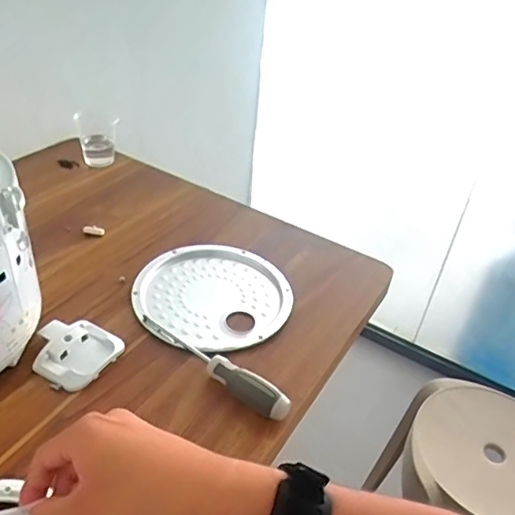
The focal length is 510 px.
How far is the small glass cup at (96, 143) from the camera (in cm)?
86.6
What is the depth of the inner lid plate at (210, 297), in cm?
61.0
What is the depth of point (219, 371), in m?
0.500
